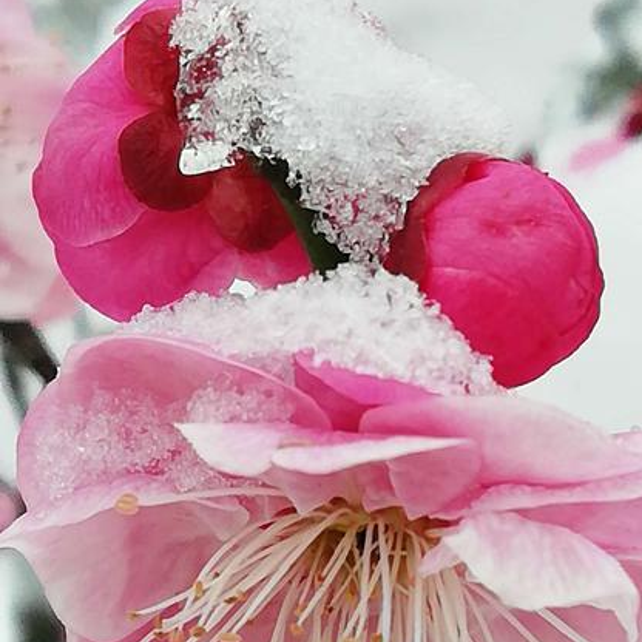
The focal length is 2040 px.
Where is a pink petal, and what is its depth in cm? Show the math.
Position in the image: (139, 380)
Edges: (28, 417), (290, 386)
Size in the image = sqrt((290 - 28)^2 + (417 - 386)^2) = 264 px
True size ≈ 1.0 cm
Distance from the camera = focal length * true size / size in the image = 2040 * 1.0 / 264 = 7.7 cm
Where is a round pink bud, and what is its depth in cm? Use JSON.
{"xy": [503, 263], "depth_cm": 8.2}
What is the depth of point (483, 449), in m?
0.08
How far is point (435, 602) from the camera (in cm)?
8.6
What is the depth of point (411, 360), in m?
0.08
